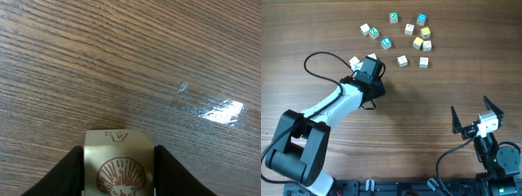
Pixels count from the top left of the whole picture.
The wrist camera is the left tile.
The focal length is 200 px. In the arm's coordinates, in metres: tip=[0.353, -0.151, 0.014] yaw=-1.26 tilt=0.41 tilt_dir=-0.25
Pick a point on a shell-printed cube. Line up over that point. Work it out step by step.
Shell-printed cube: at (115, 153)
Where the gripper would land: (118, 156)
Offset right in the image ≈ -0.004 m
Offset up in the image ≈ 0.007 m
Image right, in the arm's axes = (cos(yaw), sin(yaw)) = (cos(-1.26), sin(-1.26)) = (0.306, -0.952)
Image up, in the arm's axes = (-sin(yaw), cos(yaw)) = (0.952, 0.306)
Move = offset right × image right + offset up × image up = -0.004 × (0.306, -0.952) + 0.007 × (0.952, 0.306) = (0.005, 0.006) m
New position = tip + move = (0.353, -0.151) + (0.005, 0.006) = (0.358, -0.145) m
Distance to move = √(0.005² + 0.006²) = 0.008 m
Lined up already (within 0.02 m)? 0.008 < 0.02, so yes
